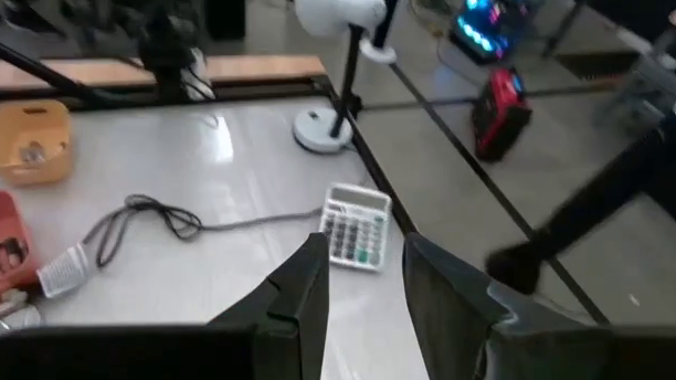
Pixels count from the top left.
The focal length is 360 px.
Report the depth value at the spot at pixel (141,208). [inches]
23.8
whats closer to the camera the spot at pixel (161,94) or the orange tray @ (2,242)
orange tray @ (2,242)
Is the gap between the camera and the yellow tray @ (30,135) smaller than 10 in? Reply YES or NO.
NO
Q: distance between the yellow tray @ (30,135) and the orange tray @ (2,242) in inches?
8.8
Compare the depth of the spot at pixel (552,75) and the spot at pixel (463,122). Which is farther?
spot at pixel (552,75)
is the spot at pixel (324,367) nearer to camera compared to the spot at pixel (421,151)
Reply YES or NO.
YES
What's the z-distance of the spot at pixel (469,267) from the camera in inches?
3.1
How far would I have to move to get from the spot at pixel (141,208) to the spot at pixel (552,75) in a straight line in inches?
120.1
